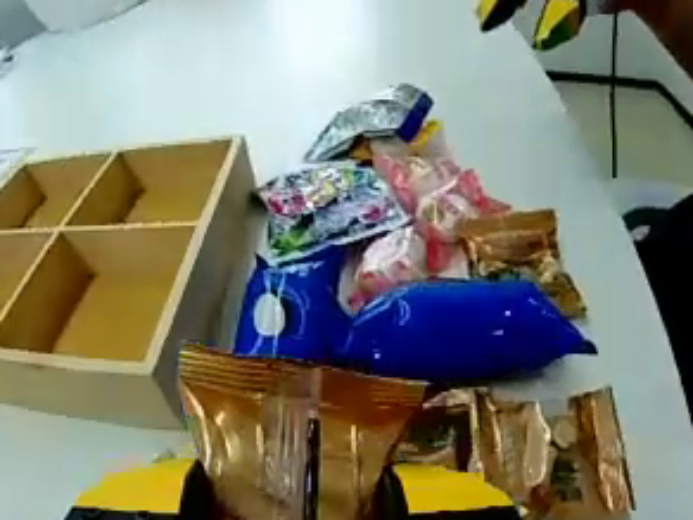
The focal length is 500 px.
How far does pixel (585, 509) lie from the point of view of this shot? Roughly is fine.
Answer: 16 centimeters
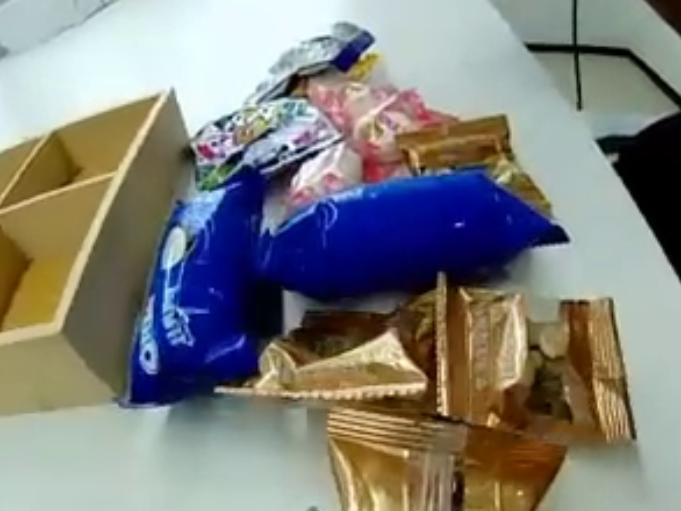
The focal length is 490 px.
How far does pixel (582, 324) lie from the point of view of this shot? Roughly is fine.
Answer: 15 centimeters
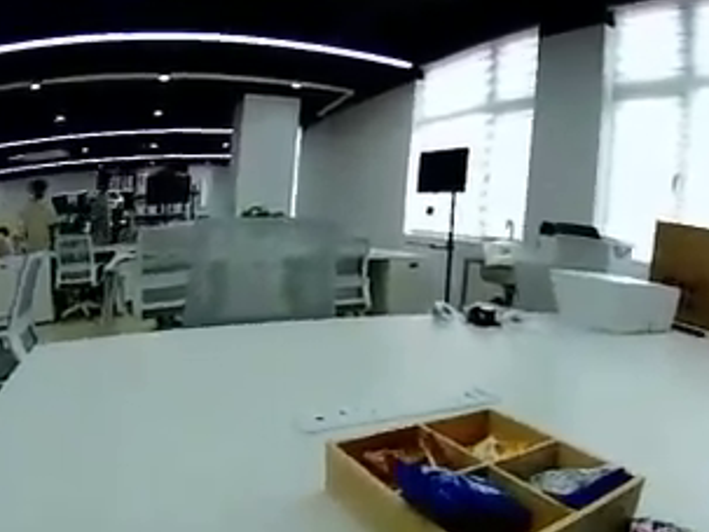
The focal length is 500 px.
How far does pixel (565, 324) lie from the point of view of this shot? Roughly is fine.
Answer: 129 centimeters
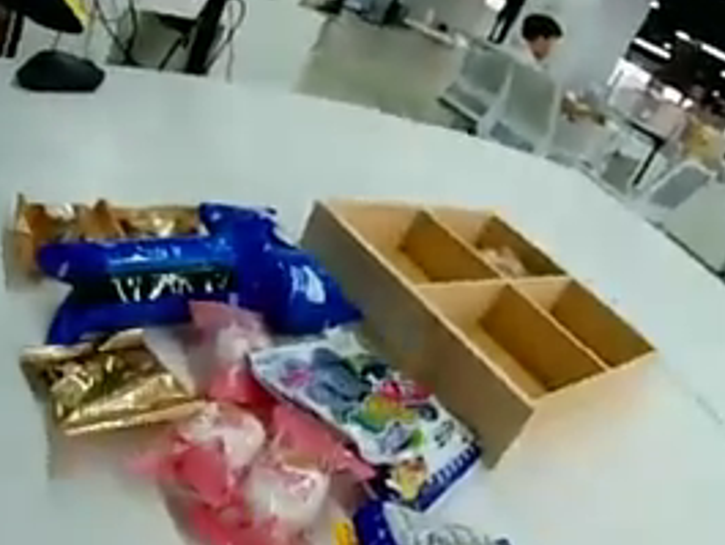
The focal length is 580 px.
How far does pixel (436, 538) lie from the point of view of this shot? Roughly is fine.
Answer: 18 centimeters
